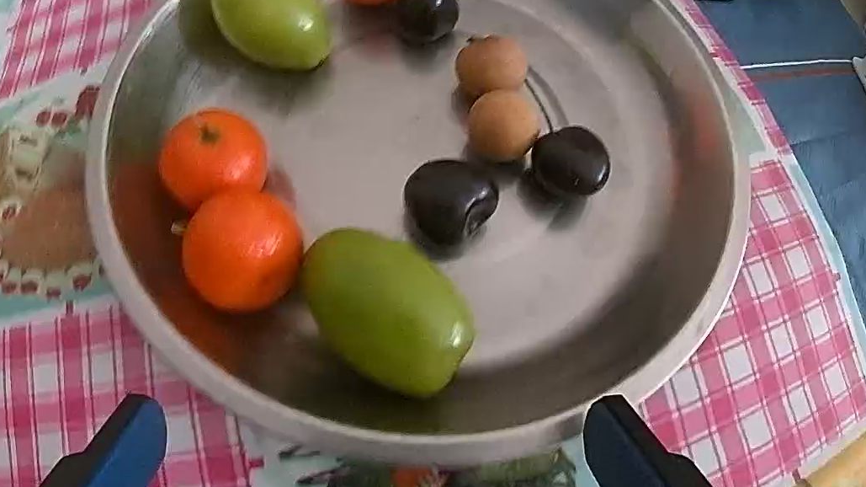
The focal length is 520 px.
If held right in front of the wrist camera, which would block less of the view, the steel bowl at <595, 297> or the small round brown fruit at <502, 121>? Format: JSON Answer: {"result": "the small round brown fruit"}
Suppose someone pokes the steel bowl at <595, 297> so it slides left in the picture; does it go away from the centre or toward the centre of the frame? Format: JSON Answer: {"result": "toward the centre"}
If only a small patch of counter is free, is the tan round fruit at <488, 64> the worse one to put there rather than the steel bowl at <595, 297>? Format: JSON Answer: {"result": "no"}
